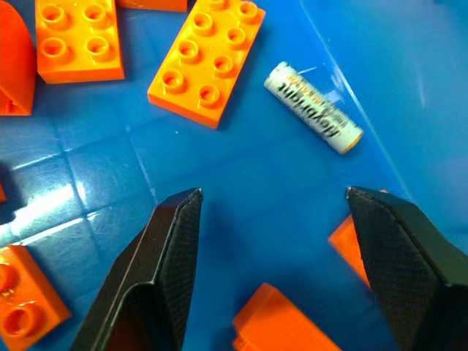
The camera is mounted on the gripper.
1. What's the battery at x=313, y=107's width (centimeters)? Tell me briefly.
The battery at x=313, y=107 is approximately 1.3 cm in width.
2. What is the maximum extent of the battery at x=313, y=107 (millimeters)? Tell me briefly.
Measured along its longest side, the battery at x=313, y=107 is about 47 mm.
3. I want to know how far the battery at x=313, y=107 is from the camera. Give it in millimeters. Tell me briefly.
The estimated depth of the battery at x=313, y=107 from the camera is 121 mm.
